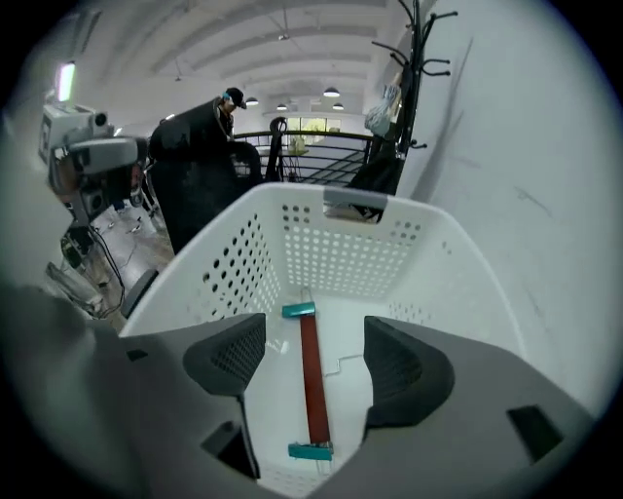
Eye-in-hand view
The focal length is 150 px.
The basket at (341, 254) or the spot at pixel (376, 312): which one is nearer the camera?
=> the basket at (341, 254)
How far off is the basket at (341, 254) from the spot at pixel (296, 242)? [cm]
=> ~7.2 centimetres
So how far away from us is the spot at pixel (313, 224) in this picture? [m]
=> ~0.203 metres
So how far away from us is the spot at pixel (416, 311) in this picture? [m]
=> ~0.193 metres
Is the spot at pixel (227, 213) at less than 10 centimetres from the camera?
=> no
